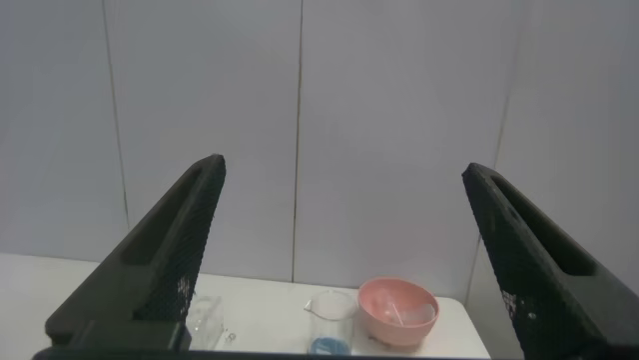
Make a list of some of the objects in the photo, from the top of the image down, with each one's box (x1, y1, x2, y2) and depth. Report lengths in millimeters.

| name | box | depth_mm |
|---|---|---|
| pink bowl | [358, 277, 439, 346] | 656 |
| clear plastic object | [373, 289, 435, 326] | 656 |
| glass beaker | [305, 290, 357, 355] | 565 |
| clear plastic object | [186, 296, 224, 350] | 579 |

